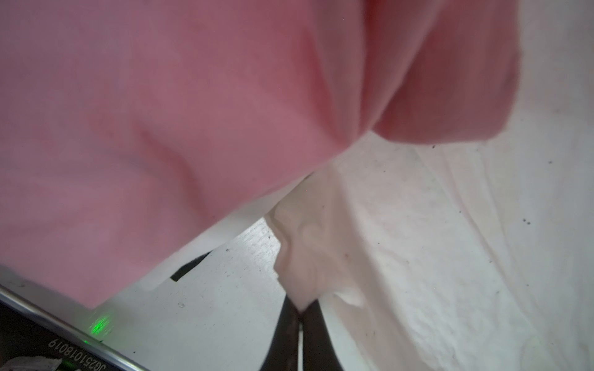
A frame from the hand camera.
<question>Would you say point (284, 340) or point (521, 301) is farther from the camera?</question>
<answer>Point (521, 301).</answer>
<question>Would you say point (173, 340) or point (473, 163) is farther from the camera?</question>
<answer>Point (173, 340).</answer>
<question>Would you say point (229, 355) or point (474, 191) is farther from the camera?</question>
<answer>Point (229, 355).</answer>
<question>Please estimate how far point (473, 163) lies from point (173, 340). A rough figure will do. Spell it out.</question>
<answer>Twenty-seven centimetres.</answer>
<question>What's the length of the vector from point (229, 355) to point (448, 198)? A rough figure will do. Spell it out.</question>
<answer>Twenty-two centimetres.</answer>
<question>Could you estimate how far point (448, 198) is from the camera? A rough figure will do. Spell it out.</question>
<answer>Sixteen centimetres.</answer>
